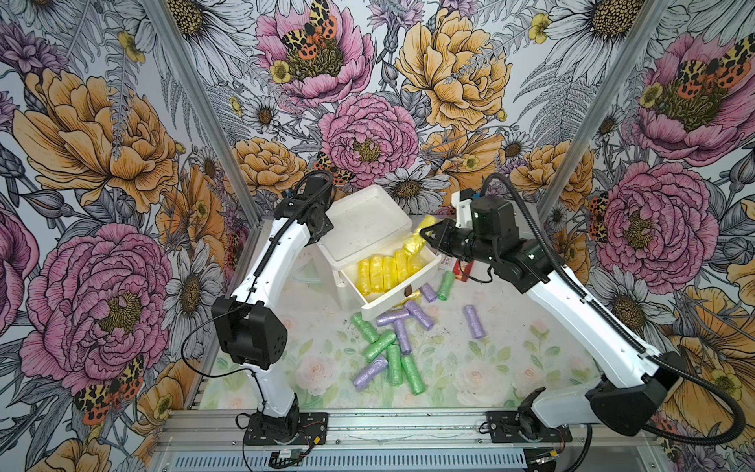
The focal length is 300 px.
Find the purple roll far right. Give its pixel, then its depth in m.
(478, 331), 0.908 m
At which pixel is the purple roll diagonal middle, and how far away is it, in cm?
(428, 323), 92.1 cm
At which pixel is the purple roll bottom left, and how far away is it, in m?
(380, 363), 0.833 m
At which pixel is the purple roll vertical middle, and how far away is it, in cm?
(399, 327), 90.7 cm
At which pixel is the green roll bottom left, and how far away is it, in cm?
(394, 369), 82.5 cm
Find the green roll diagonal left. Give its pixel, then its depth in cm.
(387, 339), 87.7 cm
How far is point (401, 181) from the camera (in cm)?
114.6
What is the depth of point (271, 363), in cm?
50.1
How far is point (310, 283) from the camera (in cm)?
103.5
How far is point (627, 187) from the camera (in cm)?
83.4
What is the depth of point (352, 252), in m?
0.81
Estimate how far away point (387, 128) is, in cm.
98.3
